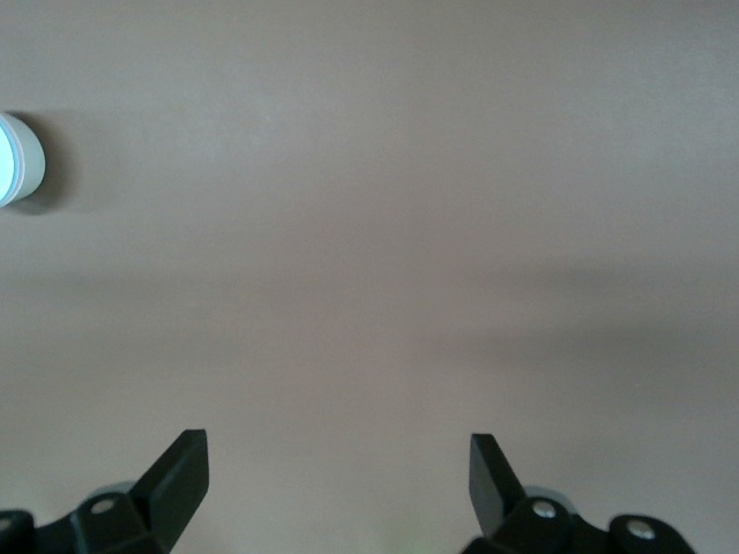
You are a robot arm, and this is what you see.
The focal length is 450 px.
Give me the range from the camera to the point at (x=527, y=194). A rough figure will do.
0.50 metres
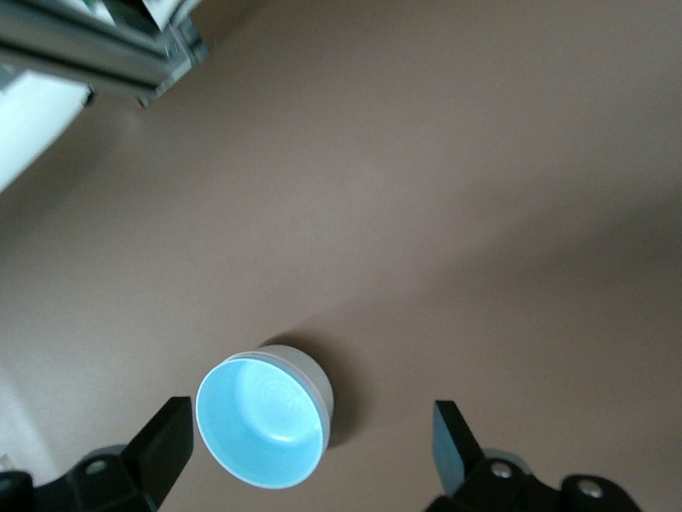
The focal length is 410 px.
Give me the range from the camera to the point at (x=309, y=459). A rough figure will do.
0.34 metres
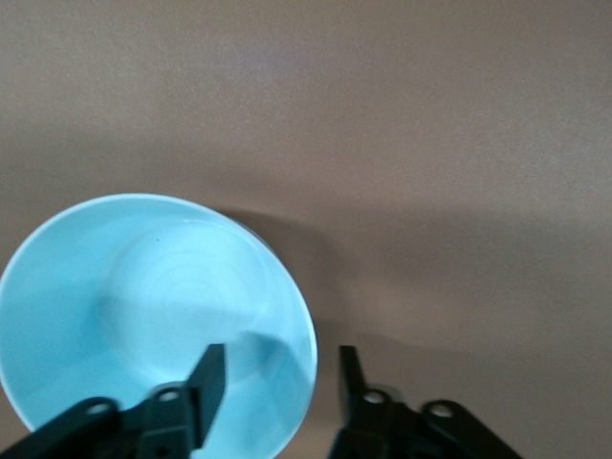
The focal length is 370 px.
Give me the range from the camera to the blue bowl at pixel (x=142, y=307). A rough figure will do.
0.17 metres
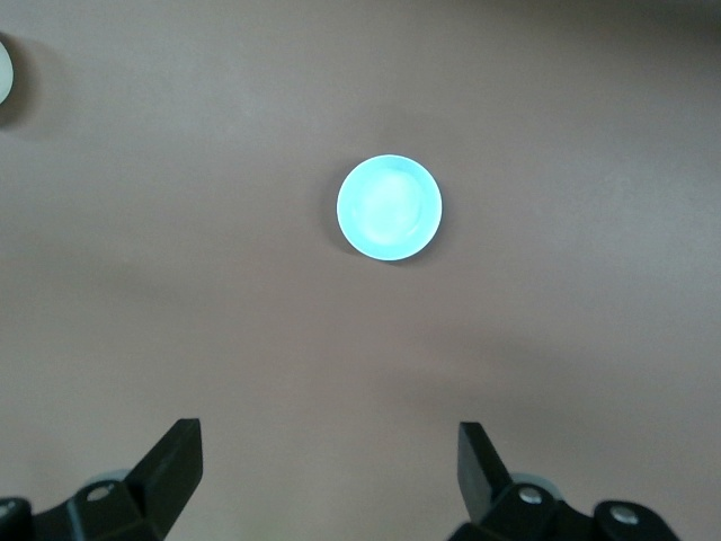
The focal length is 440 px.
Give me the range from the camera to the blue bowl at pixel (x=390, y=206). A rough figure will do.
0.54 metres
